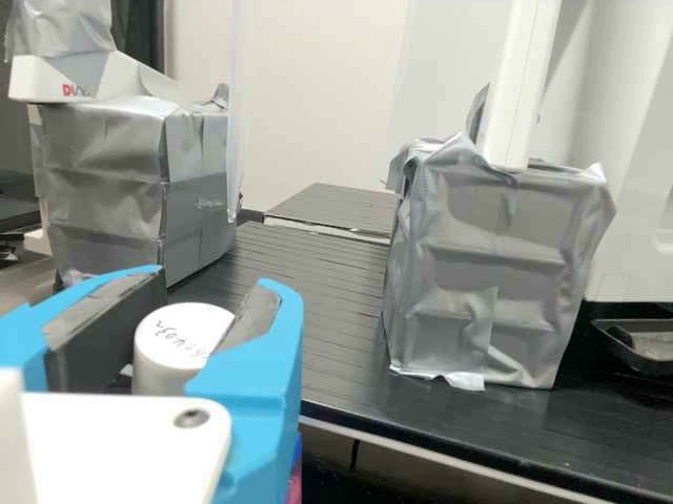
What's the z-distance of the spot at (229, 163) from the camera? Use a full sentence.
From the lens, the spot at (229, 163) is about 10.1 inches away.

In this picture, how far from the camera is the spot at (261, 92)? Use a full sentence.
From where the picture was taken, the spot at (261, 92) is about 42.1 inches away.

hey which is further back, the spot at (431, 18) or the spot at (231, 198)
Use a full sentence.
When the spot at (431, 18) and the spot at (231, 198) are compared by camera distance, the farther is the spot at (431, 18).

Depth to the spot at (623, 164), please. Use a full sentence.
Looking through the camera, the spot at (623, 164) is about 9.4 inches away.

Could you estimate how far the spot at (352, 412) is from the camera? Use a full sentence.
The spot at (352, 412) appears at a camera distance of 8.3 inches.

